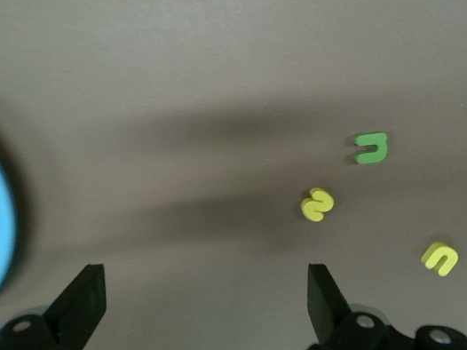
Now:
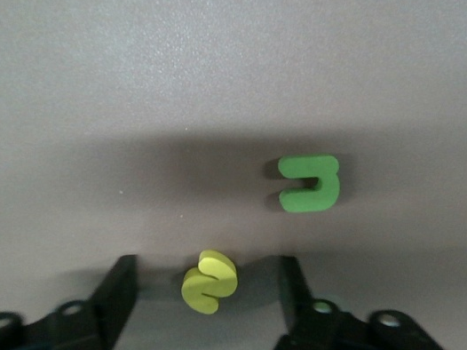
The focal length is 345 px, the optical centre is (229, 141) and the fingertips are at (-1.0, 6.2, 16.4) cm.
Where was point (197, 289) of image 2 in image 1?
[311, 208]
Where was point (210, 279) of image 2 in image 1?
[318, 202]
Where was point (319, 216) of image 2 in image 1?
[375, 165]
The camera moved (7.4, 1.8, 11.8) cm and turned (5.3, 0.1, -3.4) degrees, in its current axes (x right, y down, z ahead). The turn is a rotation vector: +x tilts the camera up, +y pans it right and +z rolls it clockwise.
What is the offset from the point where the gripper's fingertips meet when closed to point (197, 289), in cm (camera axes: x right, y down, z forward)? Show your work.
Same point in image 1: (311, 208)
Lens distortion: small
Corrected for the turn = (311, 208) rotated by (-5.3, -0.1, 3.4) degrees = (307, 247)
Disparity in x = 307 - 197 = 110 px
Pixels from centre = 307 - 229 = 78 px
Depth = (focal length * move right - pixels from centre * move ahead) / disparity = (345 * 7.4 - 78 * 11.8) / 110 = (2553 - 920.4) / 110 = 1632.6 / 110 = 14.8 cm
Right of the camera = (x - centre x) * depth / focal length = (197 - 229) * 14.8 / 345 = -1.4 cm
Down from the camera = (y - centre y) * depth / focal length = (289 - 141) * 14.8 / 345 = 6.3 cm
Offset = (right, down, depth) - fingertips = (-1.4, 6.3, 14.8) - (-1.0, 6.2, 16.4) = (-0.4, 0.1, -1.6) cm
Between the fingers? yes
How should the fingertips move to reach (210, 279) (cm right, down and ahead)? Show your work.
Same point in image 1: (318, 202)
Lens distortion: small
Corrected for the turn = (318, 202) rotated by (-5.3, -0.1, 3.4) degrees = (314, 241)
Disparity in x = 314 - 210 = 104 px
Pixels from centre = 314 - 229 = 85 px
Depth = (focal length * move right - pixels from centre * move ahead) / disparity = (345 * 7.4 - 85 * 11.8) / 104 = (2553 - 1003) / 104 = 1550 / 104 = 14.9 cm
Right of the camera = (x - centre x) * depth / focal length = (210 - 229) * 14.9 / 345 = -0.8 cm
Down from the camera = (y - centre y) * depth / focal length = (279 - 141) * 14.9 / 345 = 6.0 cm
Offset = (right, down, depth) - fingertips = (-0.8, 6.0, 14.9) - (-1.0, 6.2, 16.4) = (0.2, -0.2, -1.5) cm
Between the fingers? yes
